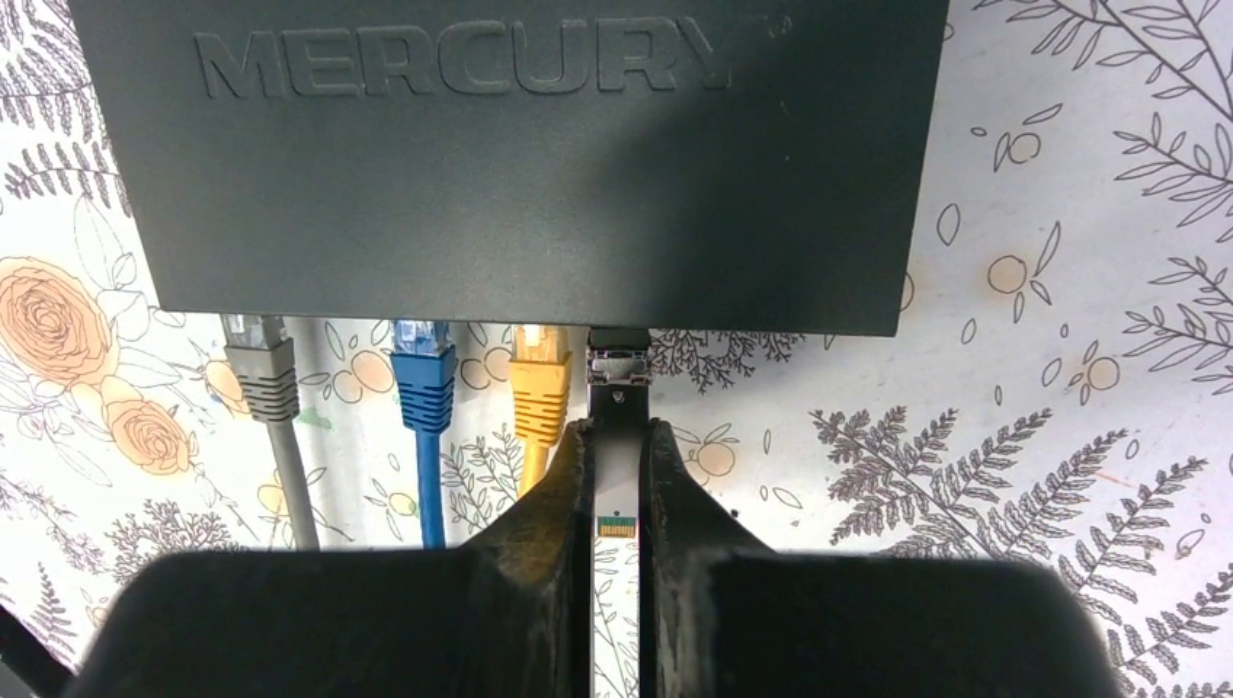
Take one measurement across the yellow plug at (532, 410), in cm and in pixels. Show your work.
Physical size ≈ 1.2 cm
Edge pixels: (514, 410), (565, 412)
Size in pixels = √((565 − 514)² + (412 − 410)²) = 51 px
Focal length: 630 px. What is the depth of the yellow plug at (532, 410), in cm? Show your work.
Distance = focal length × physical size / size in pixels = 630 × 1.2 / 51 = 14.8 cm
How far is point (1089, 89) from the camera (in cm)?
12.1
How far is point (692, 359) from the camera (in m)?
0.155
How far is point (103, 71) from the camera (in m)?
0.105
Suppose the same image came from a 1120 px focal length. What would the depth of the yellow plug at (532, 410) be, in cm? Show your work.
Distance = focal length × physical size / size in pixels = 1120 × 1.2 / 51 = 26.4 cm
